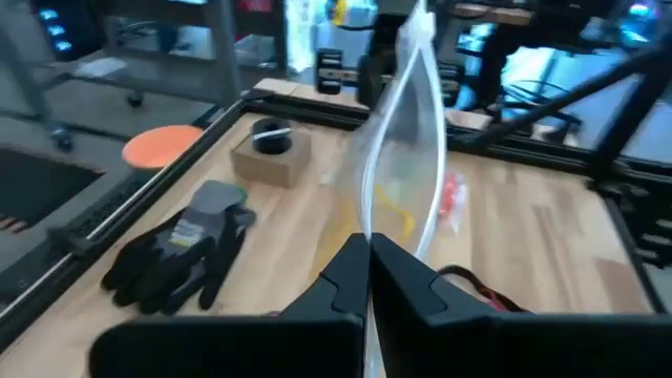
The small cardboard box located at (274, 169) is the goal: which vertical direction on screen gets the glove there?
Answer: up
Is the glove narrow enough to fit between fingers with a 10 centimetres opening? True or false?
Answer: False.
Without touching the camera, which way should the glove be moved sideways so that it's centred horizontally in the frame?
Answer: right
